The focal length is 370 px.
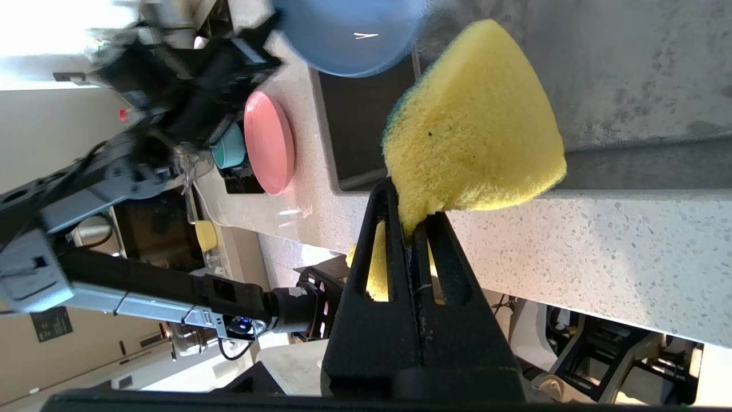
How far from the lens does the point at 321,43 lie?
0.468 metres

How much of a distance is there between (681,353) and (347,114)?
3.214 feet

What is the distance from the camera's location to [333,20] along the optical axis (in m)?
0.461

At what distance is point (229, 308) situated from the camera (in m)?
0.603

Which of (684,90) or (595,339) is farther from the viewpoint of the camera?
(595,339)

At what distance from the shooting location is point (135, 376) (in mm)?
3363

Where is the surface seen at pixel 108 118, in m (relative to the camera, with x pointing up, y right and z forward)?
(0.387, -1.118, 1.578)

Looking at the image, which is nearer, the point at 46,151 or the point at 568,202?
the point at 568,202

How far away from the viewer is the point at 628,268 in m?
0.272

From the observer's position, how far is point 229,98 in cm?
41.2

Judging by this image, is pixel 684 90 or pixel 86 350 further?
pixel 86 350

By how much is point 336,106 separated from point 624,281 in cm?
47.2

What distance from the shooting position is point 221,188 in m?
1.176

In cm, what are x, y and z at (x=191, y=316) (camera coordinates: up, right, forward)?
(-16.6, -27.0, 56.3)

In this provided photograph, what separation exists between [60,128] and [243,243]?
0.914m

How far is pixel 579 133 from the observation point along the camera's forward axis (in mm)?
477

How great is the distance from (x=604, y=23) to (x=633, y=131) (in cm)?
13.1

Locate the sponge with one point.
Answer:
[474,131]
